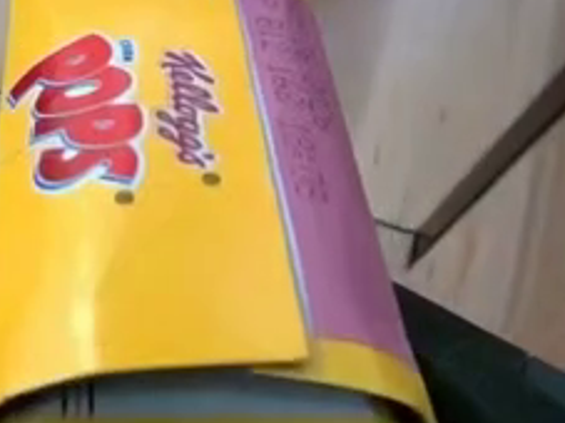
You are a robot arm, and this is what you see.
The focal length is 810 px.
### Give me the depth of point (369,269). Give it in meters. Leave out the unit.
0.080

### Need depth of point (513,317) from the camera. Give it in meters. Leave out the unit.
0.279

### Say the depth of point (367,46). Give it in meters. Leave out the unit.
0.313

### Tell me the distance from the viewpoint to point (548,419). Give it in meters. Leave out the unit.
0.071

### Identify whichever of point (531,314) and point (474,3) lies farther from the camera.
point (474,3)

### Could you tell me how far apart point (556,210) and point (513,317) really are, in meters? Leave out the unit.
0.043

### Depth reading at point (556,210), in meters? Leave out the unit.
0.298

